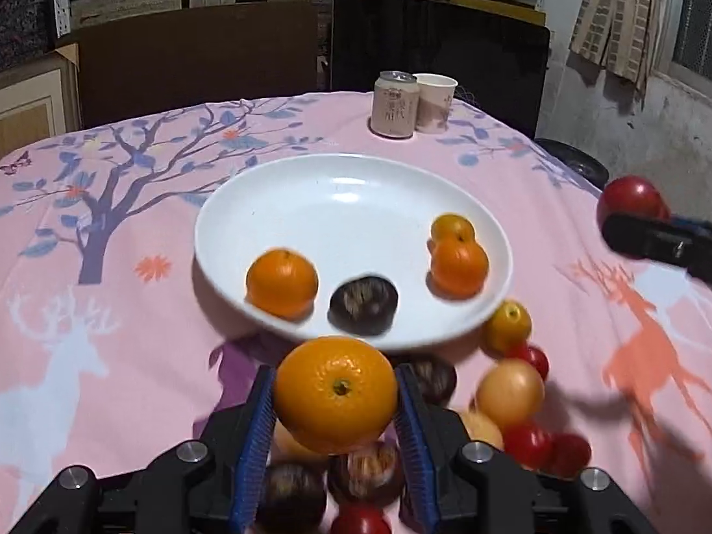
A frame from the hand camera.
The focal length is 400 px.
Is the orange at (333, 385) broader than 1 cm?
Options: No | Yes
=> Yes
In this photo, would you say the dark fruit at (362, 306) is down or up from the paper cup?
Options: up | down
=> down
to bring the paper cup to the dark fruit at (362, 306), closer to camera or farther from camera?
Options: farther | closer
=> closer
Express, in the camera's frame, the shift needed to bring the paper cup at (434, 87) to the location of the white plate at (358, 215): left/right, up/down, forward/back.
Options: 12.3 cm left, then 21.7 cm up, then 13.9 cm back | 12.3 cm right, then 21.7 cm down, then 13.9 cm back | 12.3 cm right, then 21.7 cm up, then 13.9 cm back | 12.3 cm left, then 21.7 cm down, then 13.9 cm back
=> 12.3 cm left, then 21.7 cm down, then 13.9 cm back
